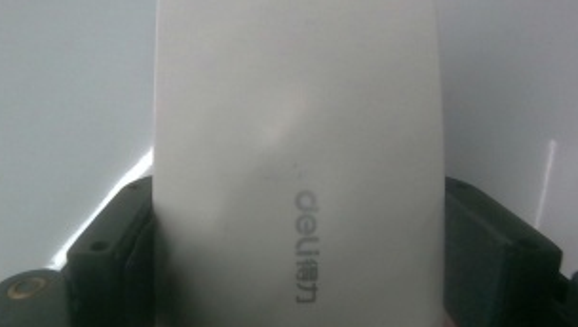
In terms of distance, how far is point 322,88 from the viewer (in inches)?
3.49

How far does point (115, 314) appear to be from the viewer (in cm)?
6.8

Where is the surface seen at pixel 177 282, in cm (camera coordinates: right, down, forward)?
(-2.3, 2.5, 8.4)

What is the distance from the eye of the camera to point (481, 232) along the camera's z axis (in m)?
0.079

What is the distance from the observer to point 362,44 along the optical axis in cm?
9.0

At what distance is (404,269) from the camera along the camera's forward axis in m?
0.089

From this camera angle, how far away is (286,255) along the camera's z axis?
8.6 centimetres

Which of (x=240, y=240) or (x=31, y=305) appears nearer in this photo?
(x=31, y=305)

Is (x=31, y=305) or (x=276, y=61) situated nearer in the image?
(x=31, y=305)

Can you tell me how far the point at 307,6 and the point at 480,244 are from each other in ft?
0.194

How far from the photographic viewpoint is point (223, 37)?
88 mm

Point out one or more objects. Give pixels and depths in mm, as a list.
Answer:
- eraser [299,139]: 87 mm

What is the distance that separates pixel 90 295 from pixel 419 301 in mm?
66

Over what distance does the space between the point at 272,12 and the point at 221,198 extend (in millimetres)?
41

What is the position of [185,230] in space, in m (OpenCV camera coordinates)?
(-0.022, 0.014, 0.084)

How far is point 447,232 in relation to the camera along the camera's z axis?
0.091 meters
